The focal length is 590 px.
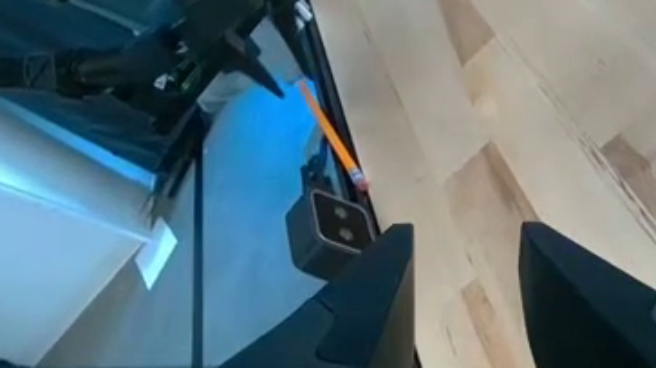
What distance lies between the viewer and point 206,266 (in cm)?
258.4

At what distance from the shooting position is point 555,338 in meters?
0.08

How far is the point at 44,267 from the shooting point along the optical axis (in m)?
3.29

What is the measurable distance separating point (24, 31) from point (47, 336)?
1694 mm

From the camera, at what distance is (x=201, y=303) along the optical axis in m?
2.47

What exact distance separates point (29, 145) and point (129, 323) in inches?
40.67

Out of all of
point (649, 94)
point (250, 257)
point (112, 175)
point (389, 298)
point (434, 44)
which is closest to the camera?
point (389, 298)

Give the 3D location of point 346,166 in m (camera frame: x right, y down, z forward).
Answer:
(0.015, -0.013, 0.436)

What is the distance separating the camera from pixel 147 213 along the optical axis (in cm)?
340.6

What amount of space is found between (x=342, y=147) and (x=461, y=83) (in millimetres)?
113

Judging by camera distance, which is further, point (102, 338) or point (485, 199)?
point (102, 338)

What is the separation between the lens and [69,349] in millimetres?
3484

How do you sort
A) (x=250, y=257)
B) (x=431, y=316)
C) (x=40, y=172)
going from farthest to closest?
(x=40, y=172)
(x=250, y=257)
(x=431, y=316)

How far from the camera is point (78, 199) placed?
316.3cm

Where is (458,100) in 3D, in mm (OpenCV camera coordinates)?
(84, -54, 368)

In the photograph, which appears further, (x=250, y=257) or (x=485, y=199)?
(x=250, y=257)

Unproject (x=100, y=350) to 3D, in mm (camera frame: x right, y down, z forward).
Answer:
(-1094, 812, 3112)

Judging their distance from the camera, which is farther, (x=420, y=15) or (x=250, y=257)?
(x=250, y=257)

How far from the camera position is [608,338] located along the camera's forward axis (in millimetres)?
66

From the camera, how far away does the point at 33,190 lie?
302.1 centimetres

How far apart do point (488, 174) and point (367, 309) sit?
0.26 m

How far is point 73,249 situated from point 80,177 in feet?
1.22

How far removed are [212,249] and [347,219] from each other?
231.8 centimetres
